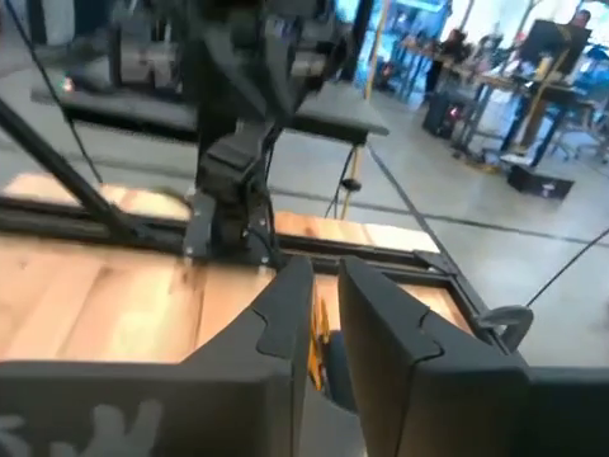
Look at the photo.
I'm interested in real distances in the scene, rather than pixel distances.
Query: From the spot at pixel (453, 141), how far is the spot at pixel (352, 437)?
Result: ~201.5 in
Query: From the spot at pixel (150, 250), how far is the spot at pixel (369, 403)?
Result: ~21.9 in
Query: From the spot at pixel (418, 430), how far is the spot at pixel (39, 353)?
Result: ~18.0 in
Query: Of the spot at pixel (150, 250) and the spot at pixel (453, 141), which has the smaller depth?
Result: The spot at pixel (150, 250)
Query: Need the camera-distance difference: the spot at pixel (563, 47) minus the spot at pixel (369, 403).
Result: ~149.4 in
Query: Along the viewing direction, how far away is the spot at pixel (39, 353)?
Result: ~15.9 in
